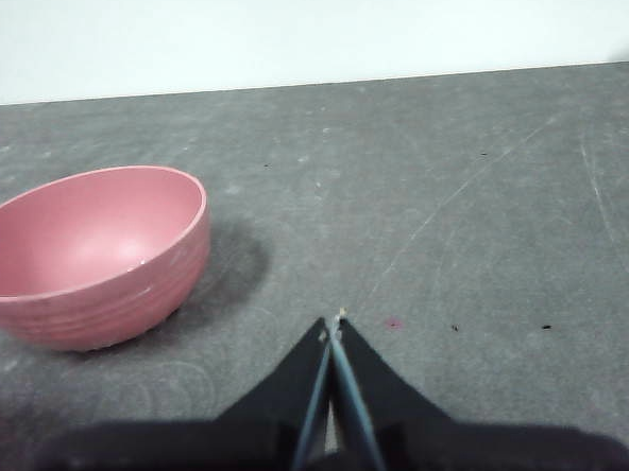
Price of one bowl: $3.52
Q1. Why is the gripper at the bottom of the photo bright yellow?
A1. It isn't yellow; it's black.

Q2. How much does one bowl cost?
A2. $3.52

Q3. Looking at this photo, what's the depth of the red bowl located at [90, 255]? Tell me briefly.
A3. Close to 35.9cm.

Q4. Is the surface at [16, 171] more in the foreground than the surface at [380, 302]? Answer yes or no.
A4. no

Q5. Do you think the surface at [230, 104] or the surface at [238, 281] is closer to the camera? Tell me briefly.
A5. the surface at [238, 281]

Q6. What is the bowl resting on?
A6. The bowl is resting on a dark grey, scuffed surface.

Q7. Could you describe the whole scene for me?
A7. A pink bowl sits on the left side of a grey surface marked with scratches and small specks. The dark tips of a gripper point in from the bottom edge, and the background behind the surface is plain white.

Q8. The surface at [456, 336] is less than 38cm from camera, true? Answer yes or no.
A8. yes

